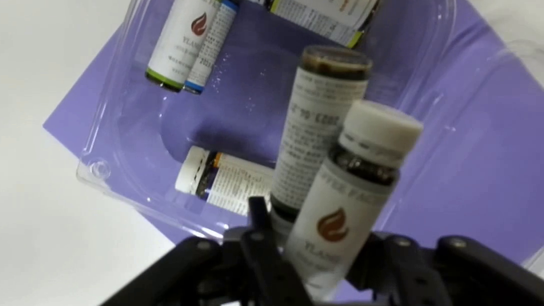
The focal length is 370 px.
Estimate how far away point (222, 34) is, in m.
0.237
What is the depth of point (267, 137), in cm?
26.4
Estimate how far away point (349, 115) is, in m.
0.114
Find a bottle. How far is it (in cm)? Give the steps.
Location: (358, 174)
Opposite edges: (313, 182), (378, 216)
Apparent size = sqrt((378 - 313)^2 + (216 - 182)^2) = 73 px
Physical size ≈ 2.2 cm
Distance from the camera = focal length * physical size / apparent size = 370 * 2.2 / 73 = 11.2 cm
